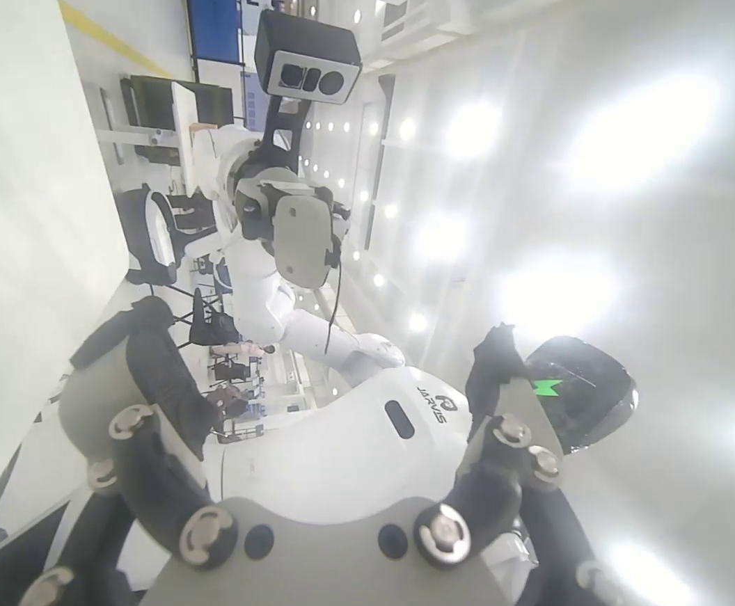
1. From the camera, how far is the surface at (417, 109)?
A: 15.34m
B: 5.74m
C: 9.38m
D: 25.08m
B
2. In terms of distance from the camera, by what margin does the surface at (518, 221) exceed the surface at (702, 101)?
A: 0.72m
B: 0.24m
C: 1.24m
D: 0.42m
C
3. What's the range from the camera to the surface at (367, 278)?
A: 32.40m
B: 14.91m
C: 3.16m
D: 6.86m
D
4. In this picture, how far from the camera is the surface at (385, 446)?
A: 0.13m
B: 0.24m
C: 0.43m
C
